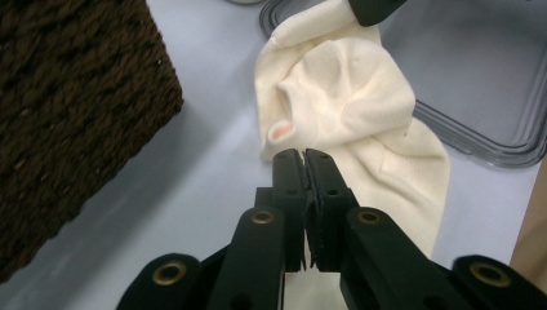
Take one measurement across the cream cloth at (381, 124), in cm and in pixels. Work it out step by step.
Actual span ≈ 12.0 cm
Edges: (261, 52), (448, 164)
Apparent span = √((448 - 261)² + (164 - 52)²) = 218 px
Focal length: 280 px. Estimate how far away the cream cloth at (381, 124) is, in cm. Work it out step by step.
Depth = focal length · actual span / apparent span = 280 · 12.0 / 218 = 15.4 cm
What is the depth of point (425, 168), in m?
0.15
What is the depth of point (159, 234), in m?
0.14
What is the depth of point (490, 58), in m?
0.20
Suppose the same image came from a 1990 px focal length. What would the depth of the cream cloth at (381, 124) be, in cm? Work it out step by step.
Depth = focal length · actual span / apparent span = 1990 · 12.0 / 218 = 109.5 cm
